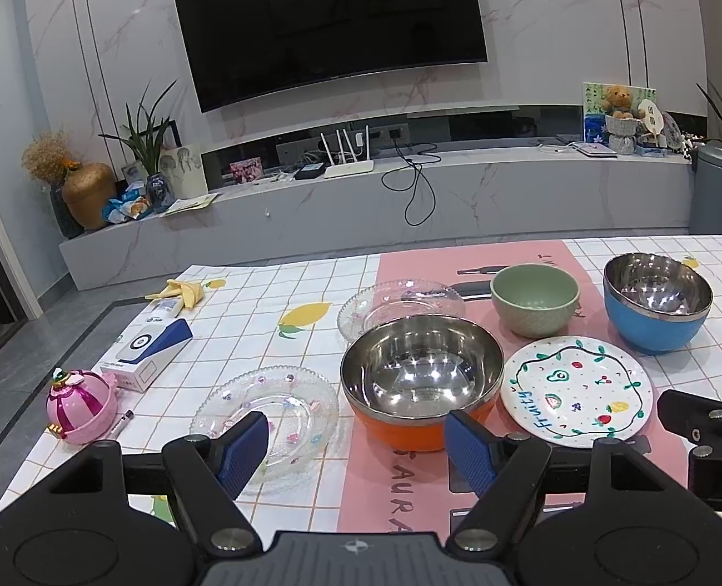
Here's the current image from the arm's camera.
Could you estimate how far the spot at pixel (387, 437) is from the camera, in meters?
~0.3 m.

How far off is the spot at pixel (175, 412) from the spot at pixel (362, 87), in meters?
~1.5 m.

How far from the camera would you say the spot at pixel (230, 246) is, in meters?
~1.7 m.

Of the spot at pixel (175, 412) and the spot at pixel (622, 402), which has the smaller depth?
The spot at pixel (622, 402).

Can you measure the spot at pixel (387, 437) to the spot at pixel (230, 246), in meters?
~1.6 m.

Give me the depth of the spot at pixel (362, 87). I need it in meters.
~1.6 m.

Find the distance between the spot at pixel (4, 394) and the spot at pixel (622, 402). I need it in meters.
~2.0 m.

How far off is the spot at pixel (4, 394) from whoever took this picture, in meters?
~1.2 m.

